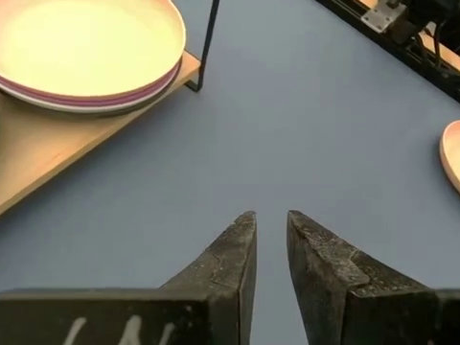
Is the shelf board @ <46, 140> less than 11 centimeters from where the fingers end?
No

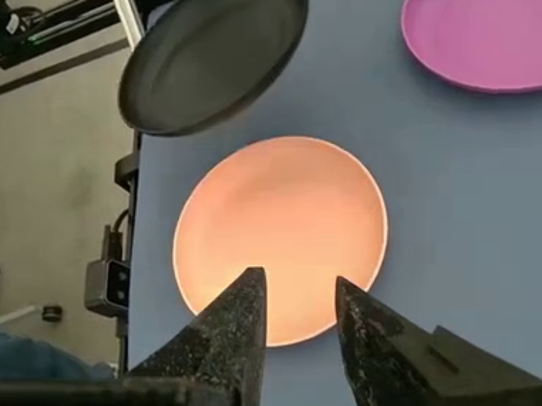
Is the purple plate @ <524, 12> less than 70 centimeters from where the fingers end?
Yes

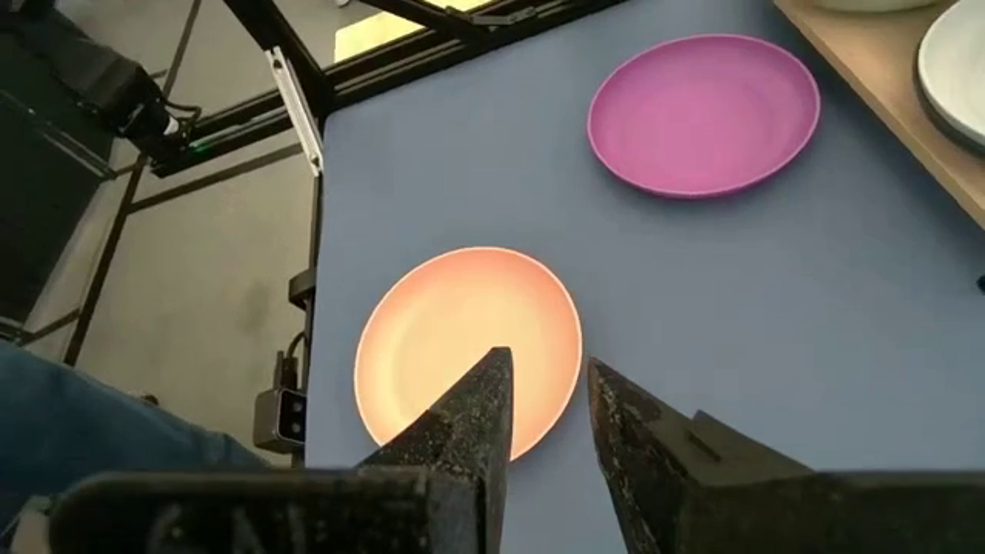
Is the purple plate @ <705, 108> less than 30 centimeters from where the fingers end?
No

